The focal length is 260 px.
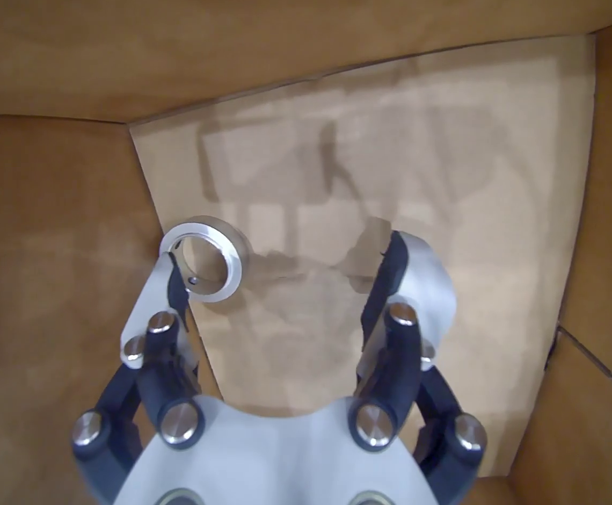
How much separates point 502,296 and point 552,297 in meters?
0.028

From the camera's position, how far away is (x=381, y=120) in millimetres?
113

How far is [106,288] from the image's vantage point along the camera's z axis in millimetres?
115

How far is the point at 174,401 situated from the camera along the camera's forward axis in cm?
5.9

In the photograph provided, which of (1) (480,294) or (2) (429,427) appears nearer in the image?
(2) (429,427)

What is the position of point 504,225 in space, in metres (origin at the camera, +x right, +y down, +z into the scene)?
(0.097, -0.013, 0.126)

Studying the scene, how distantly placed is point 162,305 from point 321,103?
107 millimetres

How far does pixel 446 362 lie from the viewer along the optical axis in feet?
0.535

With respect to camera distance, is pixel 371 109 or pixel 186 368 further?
pixel 371 109

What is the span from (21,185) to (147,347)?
80 millimetres

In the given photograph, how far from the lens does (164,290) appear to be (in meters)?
0.092

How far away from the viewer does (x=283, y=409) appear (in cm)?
19.4

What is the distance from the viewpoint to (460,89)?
106 millimetres

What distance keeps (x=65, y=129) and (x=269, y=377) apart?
0.602ft

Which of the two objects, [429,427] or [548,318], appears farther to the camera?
[548,318]

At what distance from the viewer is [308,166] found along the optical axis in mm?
124

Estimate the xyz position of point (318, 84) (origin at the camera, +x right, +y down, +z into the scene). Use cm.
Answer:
(0.5, -7.4, 10.9)
